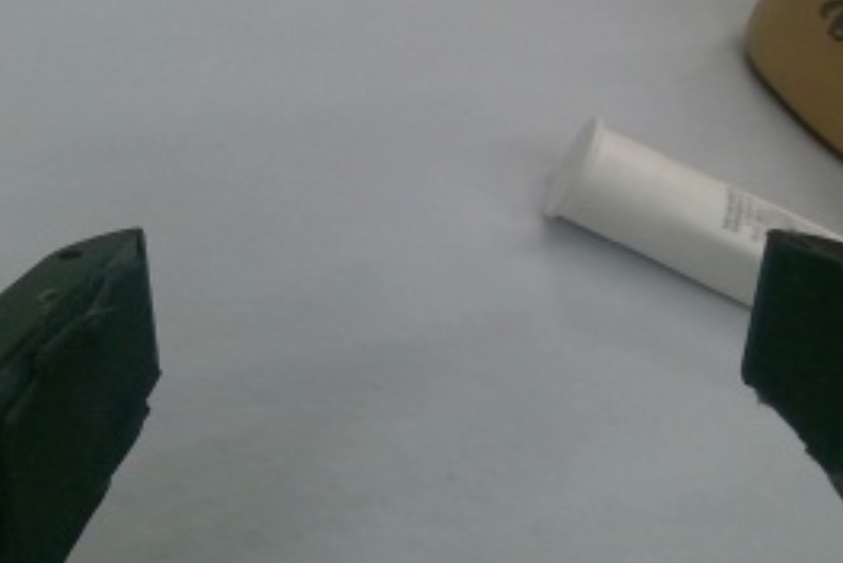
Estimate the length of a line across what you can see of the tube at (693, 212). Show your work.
Actual size: about 2.3 cm
Endpoints: (668, 266), (709, 179)
Size in the image = sqrt((709 - 668)^2 + (266 - 179)^2) = 96 px
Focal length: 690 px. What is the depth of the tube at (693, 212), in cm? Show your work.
Distance = focal length * actual size / size in the image = 690 * 2.3 / 96 = 16.5 cm
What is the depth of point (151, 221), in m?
0.157
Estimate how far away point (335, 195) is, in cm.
17.1
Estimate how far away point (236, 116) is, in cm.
17.8
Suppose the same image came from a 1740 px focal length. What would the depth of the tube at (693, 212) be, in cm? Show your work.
Distance = focal length * actual size / size in the image = 1740 * 2.3 / 96 = 41.7 cm
